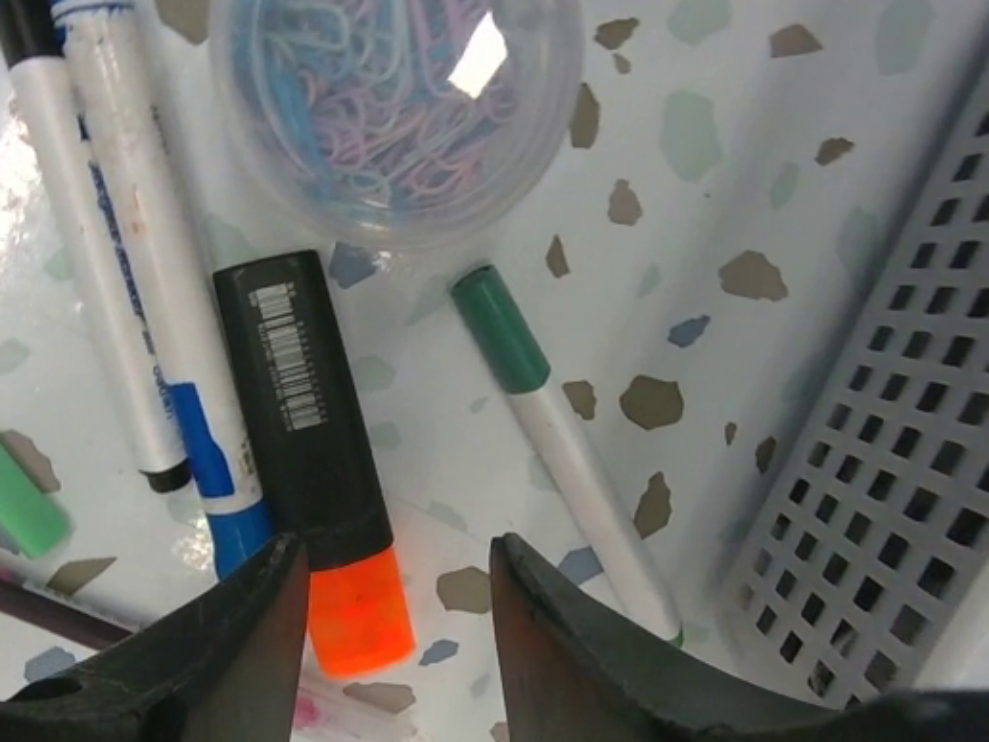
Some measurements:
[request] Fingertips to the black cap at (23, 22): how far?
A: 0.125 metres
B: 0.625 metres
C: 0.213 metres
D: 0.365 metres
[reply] A
